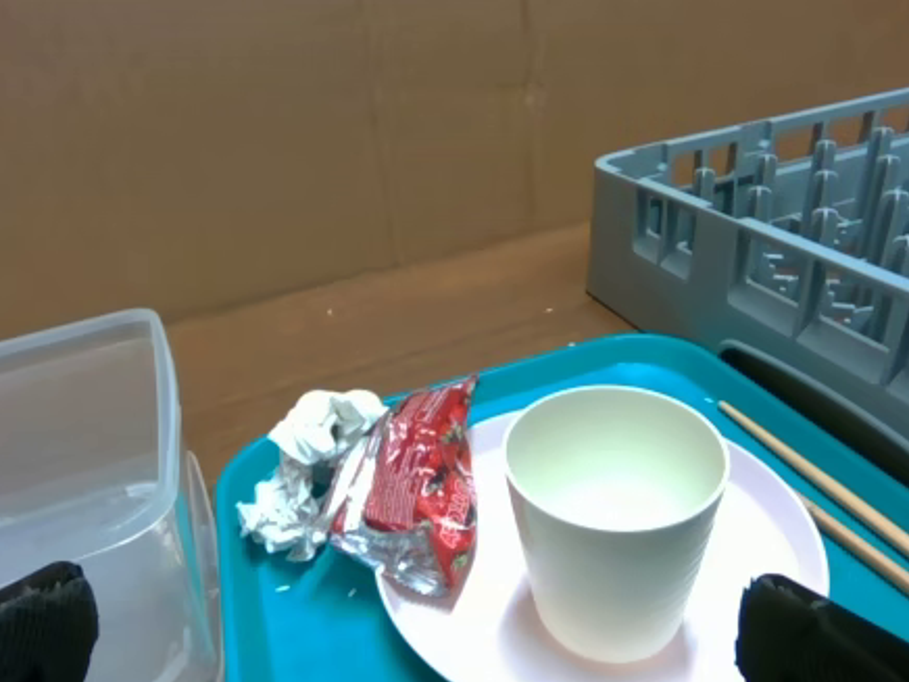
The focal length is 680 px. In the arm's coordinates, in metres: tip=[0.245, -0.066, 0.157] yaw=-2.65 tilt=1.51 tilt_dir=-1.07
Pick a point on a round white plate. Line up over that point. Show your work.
Round white plate: at (474, 632)
Going straight down, the gripper lands: below the image
Gap right in the image ≈ 0.006 m
Gap up in the image ≈ 0.117 m
Image right, in the arm's axes = (cos(yaw), sin(yaw)) = (cos(-2.65), sin(-2.65)) = (-0.882, -0.472)
Image up, in the arm's axes = (-sin(yaw), cos(yaw)) = (0.472, -0.882)
Move = gap right × image right + gap up × image up = 0.006 × (-0.882, -0.472) + 0.117 × (0.472, -0.882) = (0.050, -0.106) m
Goal = tip + move = (0.245, -0.066) + (0.050, -0.106) = (0.295, -0.172) m
Length of the move = √(0.050² + (-0.106)²) = 0.117 m
Lined up to begin with (within 0.02 m)? 0.117 ≥ 0.02, so no
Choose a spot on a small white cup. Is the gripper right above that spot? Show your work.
Small white cup: at (613, 451)
Going straight down, the gripper lands: below the image
Gap right in the image ≈ 0.066 m
Gap up in the image ≈ 0.142 m
Image right, in the arm's axes = (cos(yaw), sin(yaw)) = (cos(-2.65), sin(-2.65)) = (-0.882, -0.472)
Image up, in the arm's axes = (-sin(yaw), cos(yaw)) = (0.472, -0.882)
Move = gap right × image right + gap up × image up = 0.066 × (-0.882, -0.472) + 0.142 × (0.472, -0.882) = (0.009, -0.156) m
Goal = tip + move = (0.245, -0.066) + (0.009, -0.156) = (0.254, -0.222) m
Length of the move = √(0.009² + (-0.156)²) = 0.156 m
Lined up (within 0.02 m)? 0.156 ≥ 0.02, so no
